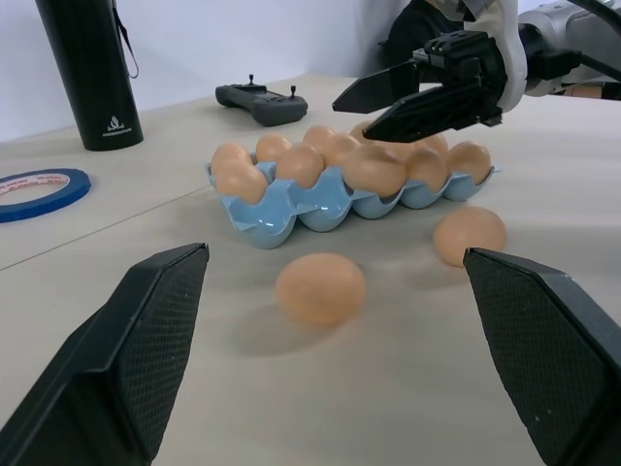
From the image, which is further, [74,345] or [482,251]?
[482,251]

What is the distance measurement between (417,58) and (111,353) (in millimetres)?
308

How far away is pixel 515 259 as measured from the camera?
85 millimetres

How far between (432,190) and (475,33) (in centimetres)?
11.7

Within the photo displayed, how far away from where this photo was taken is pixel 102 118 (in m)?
0.51

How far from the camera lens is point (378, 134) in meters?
0.25

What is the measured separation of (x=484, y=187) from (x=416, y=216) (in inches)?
3.70

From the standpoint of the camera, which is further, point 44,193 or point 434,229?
point 44,193

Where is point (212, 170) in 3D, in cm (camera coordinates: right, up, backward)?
(-8.7, 5.9, -34.7)

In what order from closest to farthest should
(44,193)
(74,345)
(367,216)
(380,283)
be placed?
(74,345)
(380,283)
(367,216)
(44,193)

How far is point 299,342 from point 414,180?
0.17m

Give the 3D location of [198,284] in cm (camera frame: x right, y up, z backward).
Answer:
(-2.8, -1.3, -9.6)

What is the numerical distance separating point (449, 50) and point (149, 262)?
252 mm

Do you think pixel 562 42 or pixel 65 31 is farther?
pixel 65 31

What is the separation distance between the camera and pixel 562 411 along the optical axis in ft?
0.21

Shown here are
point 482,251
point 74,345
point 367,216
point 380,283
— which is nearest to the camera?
point 74,345

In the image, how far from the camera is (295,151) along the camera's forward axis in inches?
13.07

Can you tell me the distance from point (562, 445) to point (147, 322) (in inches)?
2.97

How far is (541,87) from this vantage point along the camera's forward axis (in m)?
0.27

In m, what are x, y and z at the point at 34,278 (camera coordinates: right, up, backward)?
(-0.193, -0.030, -0.266)

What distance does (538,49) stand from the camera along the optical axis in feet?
0.84

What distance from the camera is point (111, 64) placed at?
1.611 feet

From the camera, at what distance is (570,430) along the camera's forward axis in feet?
0.21
